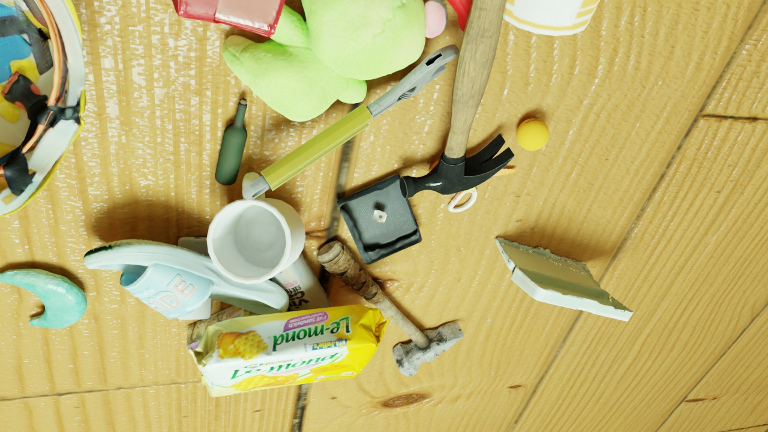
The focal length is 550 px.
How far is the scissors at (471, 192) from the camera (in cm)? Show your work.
Edge pixels: (430, 165), (513, 173)
Real size across the line of sight ≈ 11.1 cm
Size in pixels = √((513 - 430)² + (173 - 165)²) = 83 px
Distance from the camera = focal length · real size / size in pixels = 550 · 11.1 / 83 = 73.6 cm
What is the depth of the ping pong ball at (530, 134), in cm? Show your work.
Edge pixels: (515, 134), (549, 134)
Real size across the line of sight ≈ 4.2 cm
Size in pixels = 549 - 515 = 34 px
Distance from the camera = focal length · real size / size in pixels = 550 · 4.2 / 34 = 67.9 cm
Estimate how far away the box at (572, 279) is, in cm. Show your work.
Edge pixels: (496, 238), (631, 316)
Real size across the line of sight ≈ 23.3 cm
Size in pixels = √((631 - 496)² + (316 - 238)²) = 156 px
Distance from the camera = focal length · real size / size in pixels = 550 · 23.3 / 156 = 82.1 cm
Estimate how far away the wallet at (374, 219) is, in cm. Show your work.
Edge pixels: (367, 186), (396, 252)
Real size across the line of sight ≈ 9.5 cm
Size in pixels = √((396 - 367)² + (252 - 186)²) = 72 px
Distance from the camera = focal length · real size / size in pixels = 550 · 9.5 / 72 = 72.6 cm
